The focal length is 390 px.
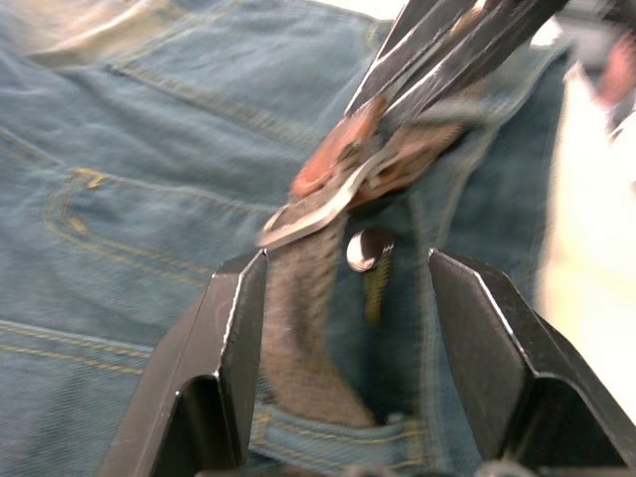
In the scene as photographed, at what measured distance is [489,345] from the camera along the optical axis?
0.069 metres

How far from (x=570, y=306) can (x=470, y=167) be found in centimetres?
6.9

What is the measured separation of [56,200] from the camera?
0.561ft

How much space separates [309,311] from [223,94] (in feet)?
0.536

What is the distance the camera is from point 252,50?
0.860 ft

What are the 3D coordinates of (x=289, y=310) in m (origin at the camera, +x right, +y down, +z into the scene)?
(-0.008, 0.022, 0.118)

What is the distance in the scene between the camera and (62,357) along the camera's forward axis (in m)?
0.130

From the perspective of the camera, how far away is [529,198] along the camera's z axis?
16.9cm

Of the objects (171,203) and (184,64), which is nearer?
(171,203)

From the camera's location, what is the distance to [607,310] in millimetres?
151

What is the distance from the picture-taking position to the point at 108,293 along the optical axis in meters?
0.143

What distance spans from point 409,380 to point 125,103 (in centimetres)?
21.0

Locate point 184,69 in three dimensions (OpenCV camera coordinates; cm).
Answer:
(-8.5, -10.8, 25.1)

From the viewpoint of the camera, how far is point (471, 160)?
17.0 cm

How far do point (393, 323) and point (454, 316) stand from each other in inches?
1.97

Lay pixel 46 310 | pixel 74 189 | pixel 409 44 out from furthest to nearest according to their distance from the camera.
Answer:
pixel 74 189, pixel 46 310, pixel 409 44

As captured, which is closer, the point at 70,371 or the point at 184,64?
the point at 70,371

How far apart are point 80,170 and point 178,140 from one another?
4.7 cm

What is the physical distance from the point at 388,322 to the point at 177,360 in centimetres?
8.8

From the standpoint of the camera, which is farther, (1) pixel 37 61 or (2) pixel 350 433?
(1) pixel 37 61

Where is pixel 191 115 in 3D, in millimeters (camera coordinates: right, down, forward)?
(-70, -67, 216)

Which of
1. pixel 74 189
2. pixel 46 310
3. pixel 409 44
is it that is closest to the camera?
pixel 409 44

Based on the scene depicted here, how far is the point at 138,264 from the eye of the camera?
0.493 ft
